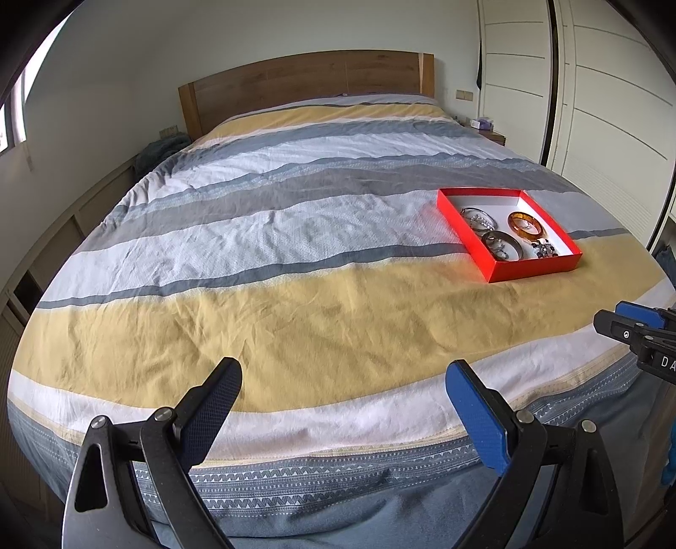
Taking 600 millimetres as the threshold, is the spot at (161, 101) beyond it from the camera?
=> yes
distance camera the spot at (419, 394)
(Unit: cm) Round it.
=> I'd estimate 21 centimetres.
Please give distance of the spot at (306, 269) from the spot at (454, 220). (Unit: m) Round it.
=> Estimated: 0.24 metres.
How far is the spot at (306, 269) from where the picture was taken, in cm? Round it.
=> I'd say 34 centimetres.
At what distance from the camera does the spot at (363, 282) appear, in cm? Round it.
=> It's 31 centimetres away.
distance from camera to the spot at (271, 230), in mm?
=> Around 415 millimetres.
